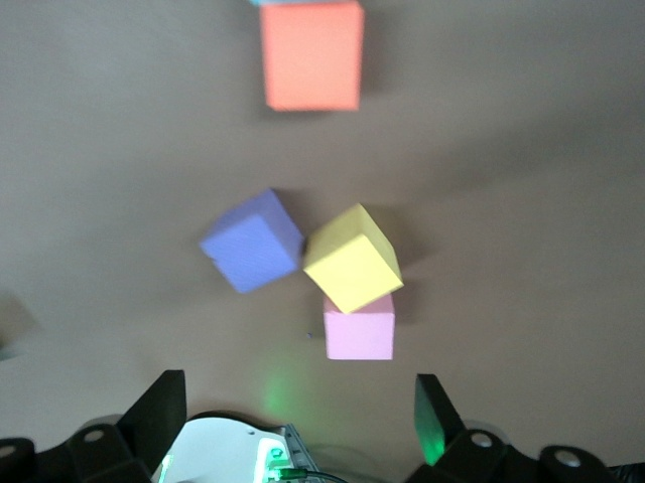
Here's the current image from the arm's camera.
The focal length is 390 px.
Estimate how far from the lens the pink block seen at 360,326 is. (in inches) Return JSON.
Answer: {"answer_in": 14.2}
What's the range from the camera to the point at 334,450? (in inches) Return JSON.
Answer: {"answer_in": 22.1}
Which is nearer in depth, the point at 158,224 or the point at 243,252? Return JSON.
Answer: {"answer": "point at 243,252"}
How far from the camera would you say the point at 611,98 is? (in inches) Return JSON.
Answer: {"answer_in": 12.3}
